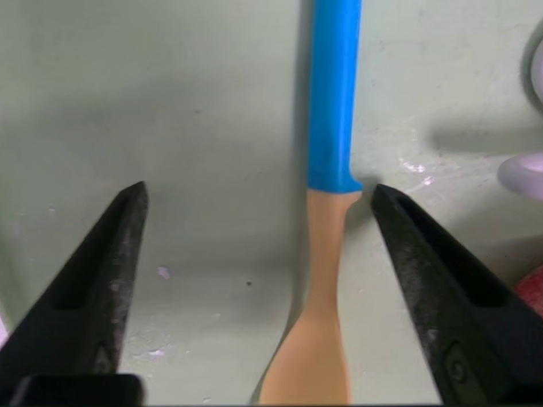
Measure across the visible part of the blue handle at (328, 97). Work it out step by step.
Real span ~ 1.3 cm
Endpoints: (309, 97), (354, 97)
Apparent span = 354 - 309 = 45 px
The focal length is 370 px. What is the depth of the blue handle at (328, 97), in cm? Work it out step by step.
Distance from the camera = focal length * real span / apparent span = 370 * 1.3 / 45 = 10.7 cm
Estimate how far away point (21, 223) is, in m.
0.133
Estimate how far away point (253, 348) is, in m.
0.146
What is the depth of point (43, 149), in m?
0.125
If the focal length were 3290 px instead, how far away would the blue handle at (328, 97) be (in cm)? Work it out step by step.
Distance from the camera = focal length * real span / apparent span = 3290 * 1.3 / 45 = 95.0 cm
